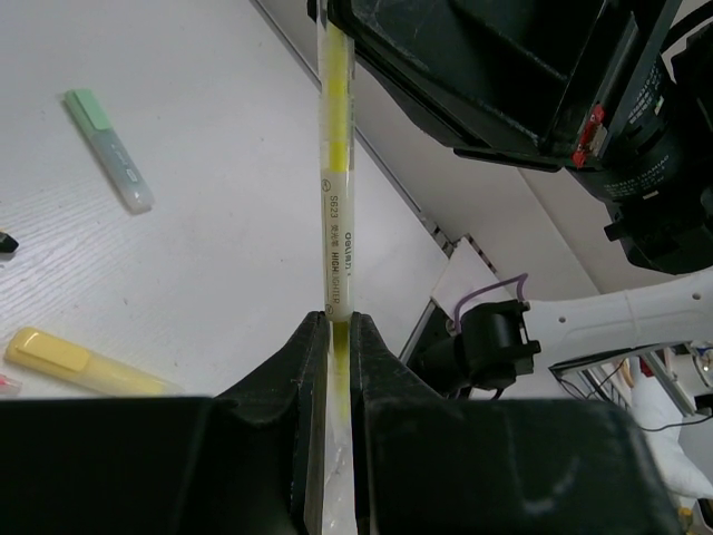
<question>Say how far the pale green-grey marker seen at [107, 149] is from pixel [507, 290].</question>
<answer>0.662 m.</answer>
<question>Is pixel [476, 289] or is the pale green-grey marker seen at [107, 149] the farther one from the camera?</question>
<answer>Pixel [476, 289].</answer>
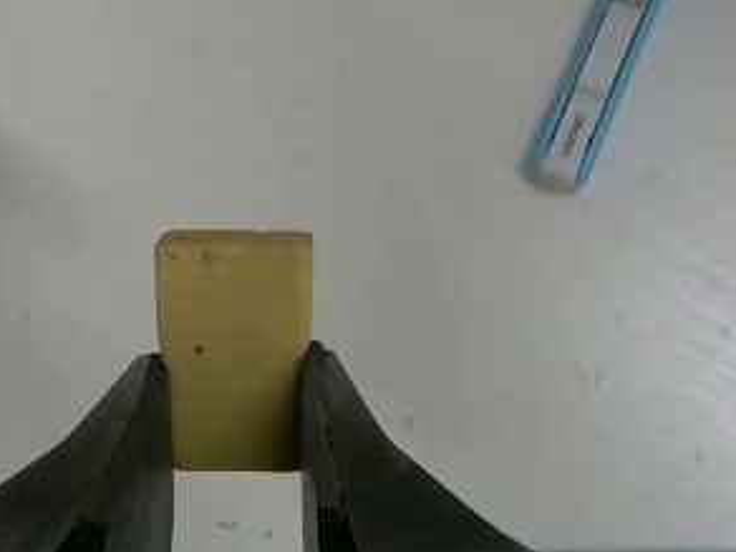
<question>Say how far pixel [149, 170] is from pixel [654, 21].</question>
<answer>0.170 m.</answer>
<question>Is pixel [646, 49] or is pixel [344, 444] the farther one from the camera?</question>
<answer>Pixel [646, 49].</answer>
